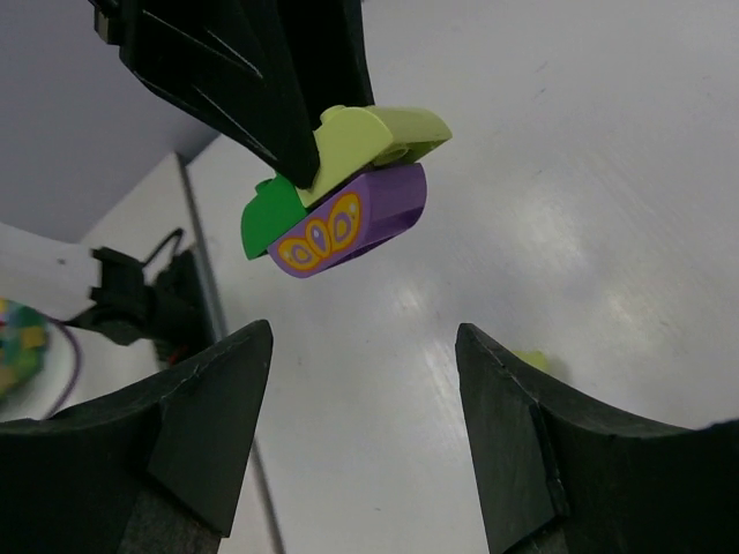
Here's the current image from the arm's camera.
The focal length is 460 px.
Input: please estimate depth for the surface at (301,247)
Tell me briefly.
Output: Depth: 17 cm.
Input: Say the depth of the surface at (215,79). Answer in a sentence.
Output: It's roughly 15 cm from the lens.
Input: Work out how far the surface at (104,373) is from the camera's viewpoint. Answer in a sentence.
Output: The camera is 65 cm from the surface at (104,373).
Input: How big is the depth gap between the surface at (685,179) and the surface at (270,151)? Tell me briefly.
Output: Around 19 cm, I think.
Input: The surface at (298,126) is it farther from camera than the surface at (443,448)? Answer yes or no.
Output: No.
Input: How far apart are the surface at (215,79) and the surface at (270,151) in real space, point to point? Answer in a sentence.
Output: That's roughly 3 cm.
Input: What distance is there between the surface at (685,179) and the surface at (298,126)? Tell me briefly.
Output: Somewhere around 32 cm.
